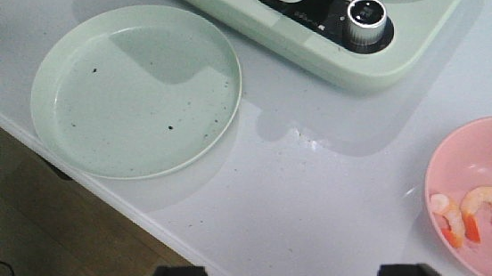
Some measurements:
Input: 30 cm: is the plate @ (x=137, y=90) wider than that?
Output: No
